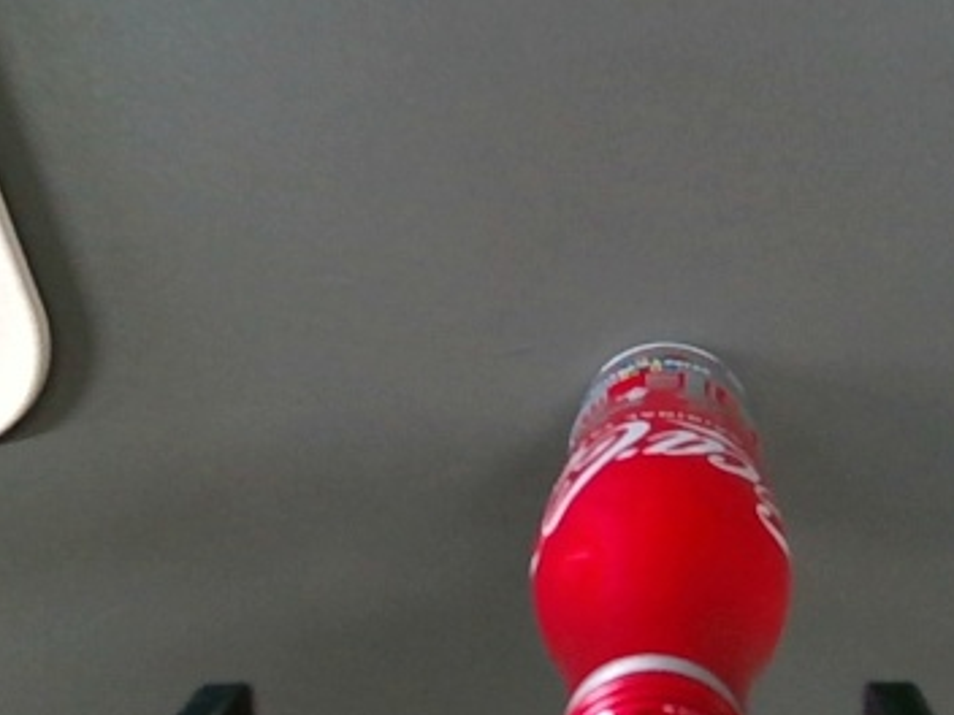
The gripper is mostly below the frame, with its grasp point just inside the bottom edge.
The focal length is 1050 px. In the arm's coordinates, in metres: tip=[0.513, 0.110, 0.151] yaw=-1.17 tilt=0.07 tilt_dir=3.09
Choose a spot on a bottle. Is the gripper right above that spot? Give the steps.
Bottle: at (659, 572)
Where the gripper would land: (561, 632)
Gap right in the image: about 0.017 m
Gap up in the image: about 0.009 m
Image right, in the arm's axes = (cos(yaw), sin(yaw)) = (cos(-1.17), sin(-1.17)) = (0.390, -0.921)
Image up, in the arm's axes = (-sin(yaw), cos(yaw)) = (0.921, 0.390)
Move = gap right * image right + gap up * image up = 0.017 * (0.390, -0.921) + 0.009 * (0.921, 0.390) = (0.015, -0.012) m
New position = tip + move = (0.513, 0.110) + (0.015, -0.012) = (0.528, 0.098) m
Length of the move = sqrt(0.015^2 + (-0.012)^2) = 0.019 m
Lined up (within 0.02 m)? 0.019 < 0.02, so yes
